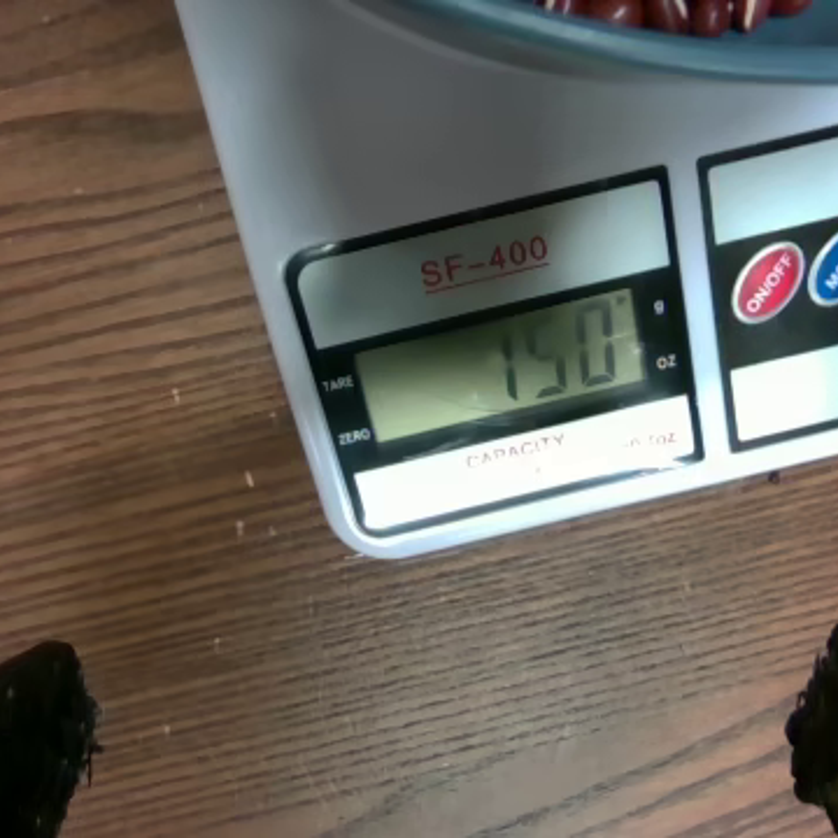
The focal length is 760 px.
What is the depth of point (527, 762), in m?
0.18
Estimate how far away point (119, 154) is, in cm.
14.6
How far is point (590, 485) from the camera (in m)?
0.15
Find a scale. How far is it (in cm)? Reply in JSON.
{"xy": [636, 289], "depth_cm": 13.7}
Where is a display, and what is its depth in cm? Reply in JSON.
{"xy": [508, 364], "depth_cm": 13.9}
